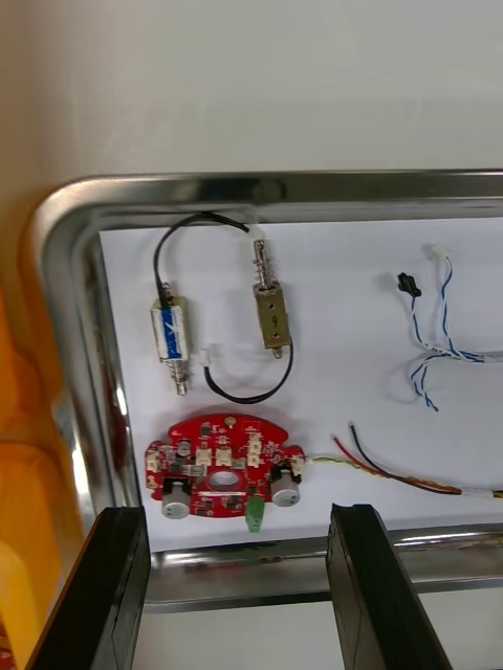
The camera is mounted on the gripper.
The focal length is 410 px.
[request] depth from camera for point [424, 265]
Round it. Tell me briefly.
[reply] Approximately 21 centimetres.
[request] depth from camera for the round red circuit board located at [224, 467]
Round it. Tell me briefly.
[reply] Approximately 24 centimetres.
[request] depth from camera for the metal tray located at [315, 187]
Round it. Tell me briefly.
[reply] Approximately 16 centimetres.
